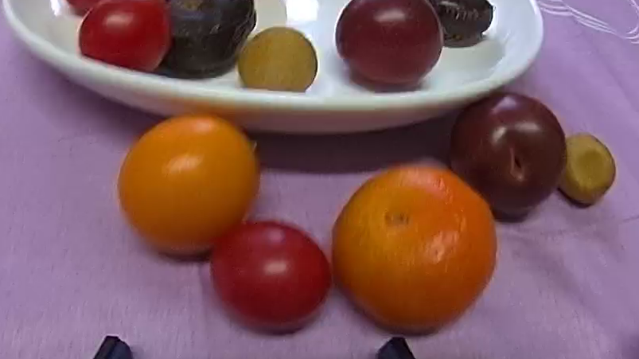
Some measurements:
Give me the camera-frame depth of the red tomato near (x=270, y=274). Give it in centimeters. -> approximately 11.5 cm
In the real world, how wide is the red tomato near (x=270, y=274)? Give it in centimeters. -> approximately 3.0 cm
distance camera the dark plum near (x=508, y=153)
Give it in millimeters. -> approximately 136 mm
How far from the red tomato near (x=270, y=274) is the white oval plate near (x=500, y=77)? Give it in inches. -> approximately 4.1 in
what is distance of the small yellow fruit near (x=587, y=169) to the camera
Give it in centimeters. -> approximately 15.1 cm
